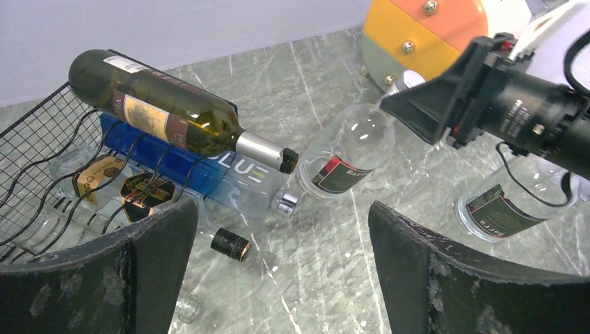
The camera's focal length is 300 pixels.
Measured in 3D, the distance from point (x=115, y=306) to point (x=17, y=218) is 18.7 in.
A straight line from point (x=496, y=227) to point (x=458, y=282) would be 18.6 in long.
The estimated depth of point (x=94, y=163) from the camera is 15.5 in.
